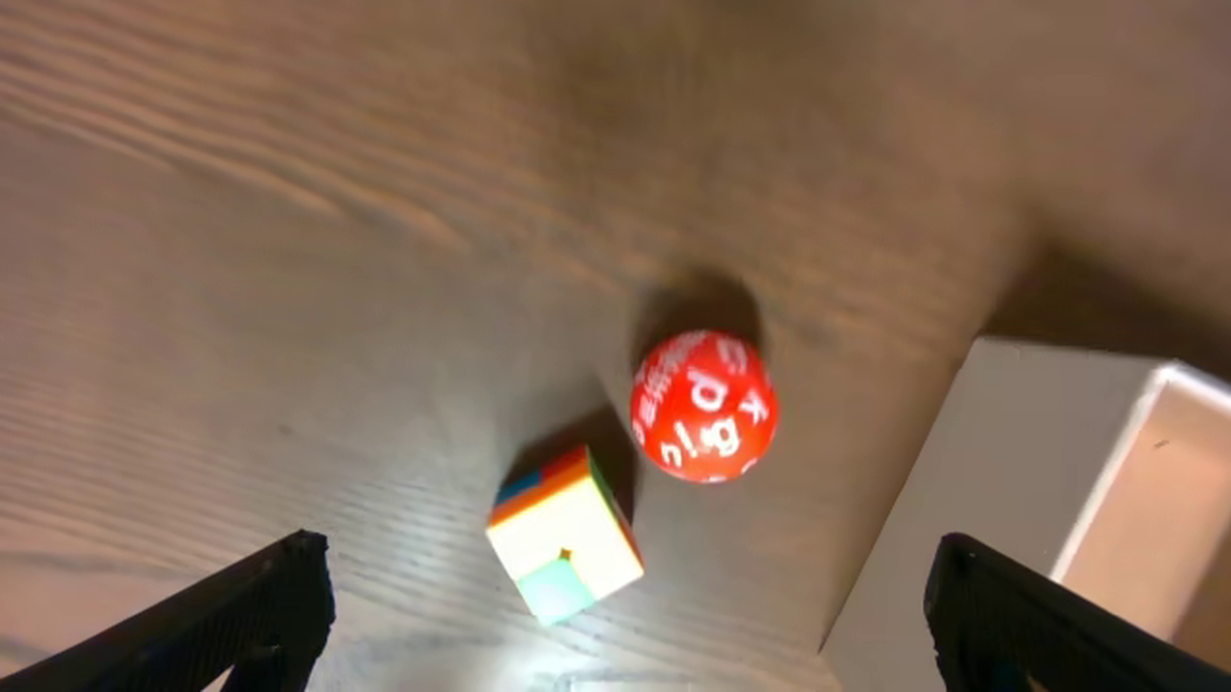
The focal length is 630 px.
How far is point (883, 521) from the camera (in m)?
0.322
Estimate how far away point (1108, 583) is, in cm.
33.7
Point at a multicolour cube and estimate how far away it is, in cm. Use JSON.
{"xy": [564, 535], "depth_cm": 25.6}
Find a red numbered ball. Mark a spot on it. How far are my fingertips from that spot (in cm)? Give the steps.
Where the fingertips would meet: pixel (613, 568), depth ≈ 9.5 cm
Red numbered ball: pixel (703, 402), depth ≈ 24.4 cm
Ahead = object depth − fingertip depth = 24.4 − 9.5 = 14.9 cm
Right of the fingertips ≈ 3.3 cm
Down from the fingertips ≈ -1.2 cm
Distance = √(ahead² + right² + down²) = √(14.9² + 3.3² + (-1.2)²) = 15.3 cm
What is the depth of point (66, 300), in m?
0.278
